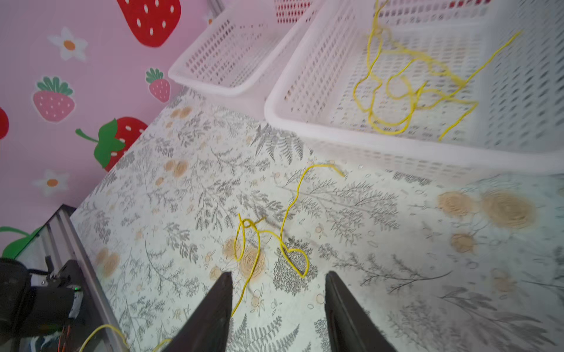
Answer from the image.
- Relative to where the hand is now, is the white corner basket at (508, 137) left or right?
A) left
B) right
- B
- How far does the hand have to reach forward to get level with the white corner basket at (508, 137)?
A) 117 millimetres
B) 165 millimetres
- A
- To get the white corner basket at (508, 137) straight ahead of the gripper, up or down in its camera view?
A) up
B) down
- A
